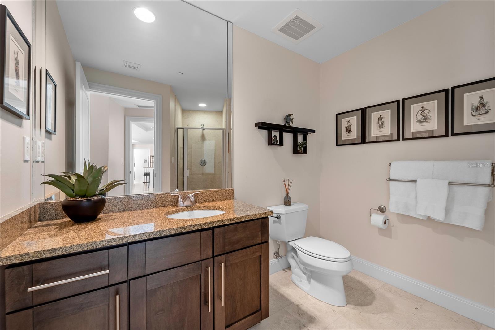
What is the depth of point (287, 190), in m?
2.355
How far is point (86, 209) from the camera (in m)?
1.125
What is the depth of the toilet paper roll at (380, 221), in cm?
205.1
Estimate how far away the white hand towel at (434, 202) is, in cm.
172.4
